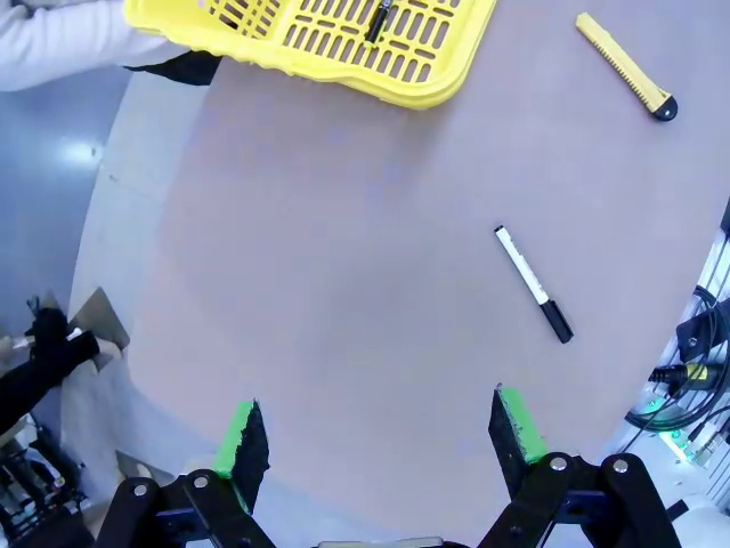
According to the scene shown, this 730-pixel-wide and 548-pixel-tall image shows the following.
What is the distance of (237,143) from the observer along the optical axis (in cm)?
42.4

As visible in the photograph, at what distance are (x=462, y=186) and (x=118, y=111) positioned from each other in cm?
166.1

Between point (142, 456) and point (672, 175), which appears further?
point (142, 456)

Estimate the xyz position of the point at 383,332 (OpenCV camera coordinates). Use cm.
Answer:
(2.2, 5.8, 43.0)

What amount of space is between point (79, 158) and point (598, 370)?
203.2 cm

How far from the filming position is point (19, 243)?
1.70 m

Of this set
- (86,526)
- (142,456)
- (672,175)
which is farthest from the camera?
(142,456)

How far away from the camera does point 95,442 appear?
1757 millimetres

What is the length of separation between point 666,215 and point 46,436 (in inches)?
116.83

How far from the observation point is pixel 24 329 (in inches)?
70.42

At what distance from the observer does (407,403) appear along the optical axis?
438 mm

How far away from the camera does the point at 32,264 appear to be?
5.552 ft

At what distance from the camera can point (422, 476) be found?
44.9cm

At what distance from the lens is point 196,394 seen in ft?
1.62

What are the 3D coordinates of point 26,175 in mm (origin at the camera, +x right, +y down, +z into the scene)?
(-1788, -545, 1622)

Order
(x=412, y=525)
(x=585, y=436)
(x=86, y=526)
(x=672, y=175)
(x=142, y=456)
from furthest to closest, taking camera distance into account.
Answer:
(x=142, y=456), (x=86, y=526), (x=412, y=525), (x=585, y=436), (x=672, y=175)

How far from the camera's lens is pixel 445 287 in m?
0.41

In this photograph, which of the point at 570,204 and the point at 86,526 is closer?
the point at 570,204

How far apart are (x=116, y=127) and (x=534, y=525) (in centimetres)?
187.3

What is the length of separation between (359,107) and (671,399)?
59.8 cm

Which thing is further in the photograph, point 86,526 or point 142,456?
point 142,456

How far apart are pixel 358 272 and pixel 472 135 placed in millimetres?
180

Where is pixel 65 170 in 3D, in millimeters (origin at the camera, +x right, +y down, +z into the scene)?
(-1410, -508, 1553)
